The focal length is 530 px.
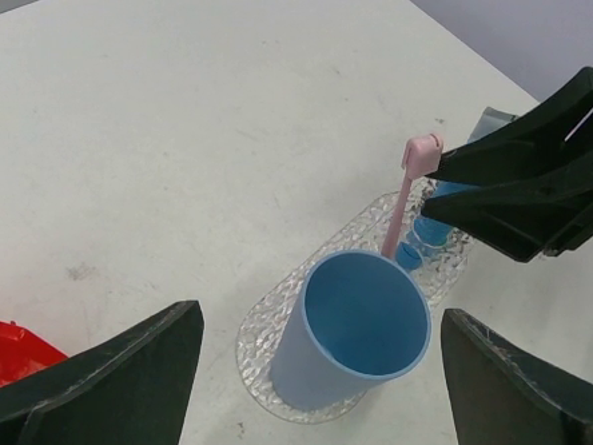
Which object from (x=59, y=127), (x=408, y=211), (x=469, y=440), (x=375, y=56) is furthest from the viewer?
(x=375, y=56)

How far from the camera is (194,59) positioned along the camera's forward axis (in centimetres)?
58.1

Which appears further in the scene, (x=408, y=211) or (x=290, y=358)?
(x=408, y=211)

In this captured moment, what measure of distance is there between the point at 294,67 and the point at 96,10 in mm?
215

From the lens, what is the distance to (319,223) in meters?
0.512

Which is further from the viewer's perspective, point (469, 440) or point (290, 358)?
point (290, 358)

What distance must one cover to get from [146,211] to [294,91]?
231mm

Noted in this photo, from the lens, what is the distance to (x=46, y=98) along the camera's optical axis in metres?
0.498

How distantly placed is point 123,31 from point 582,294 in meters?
0.574

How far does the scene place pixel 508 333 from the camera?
50.4cm

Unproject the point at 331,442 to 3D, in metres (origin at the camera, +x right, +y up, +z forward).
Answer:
(0.028, -0.172, 0.399)

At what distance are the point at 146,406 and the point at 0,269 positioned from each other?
13.70 inches

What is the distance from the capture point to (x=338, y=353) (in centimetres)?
42.3

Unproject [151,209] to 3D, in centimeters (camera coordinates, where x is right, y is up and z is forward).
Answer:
(-12.4, 1.1, 46.6)

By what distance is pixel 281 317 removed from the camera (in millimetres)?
444

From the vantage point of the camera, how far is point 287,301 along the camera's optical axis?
45.3 cm

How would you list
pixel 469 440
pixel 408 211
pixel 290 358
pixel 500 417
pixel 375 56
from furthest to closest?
pixel 375 56, pixel 408 211, pixel 290 358, pixel 469 440, pixel 500 417

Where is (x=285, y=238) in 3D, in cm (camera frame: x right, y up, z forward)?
(-1.0, -1.5, 49.0)

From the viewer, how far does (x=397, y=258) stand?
487mm

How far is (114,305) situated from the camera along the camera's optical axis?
41.1 centimetres

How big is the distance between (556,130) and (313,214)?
25.3cm

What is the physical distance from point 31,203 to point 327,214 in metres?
0.257

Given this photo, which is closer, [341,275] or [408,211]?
[341,275]
